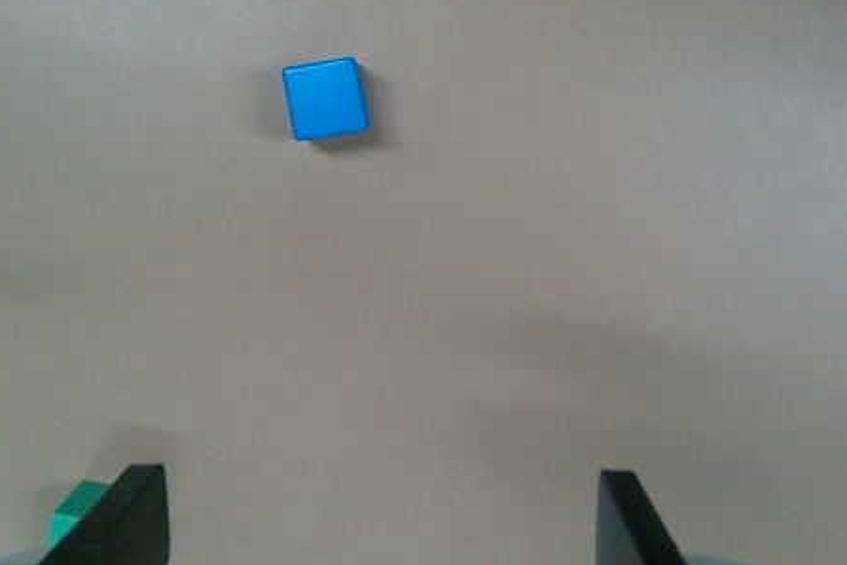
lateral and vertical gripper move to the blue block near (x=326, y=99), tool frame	left by 6 centimeters and up by 10 centimeters
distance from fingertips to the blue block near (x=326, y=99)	36 centimeters
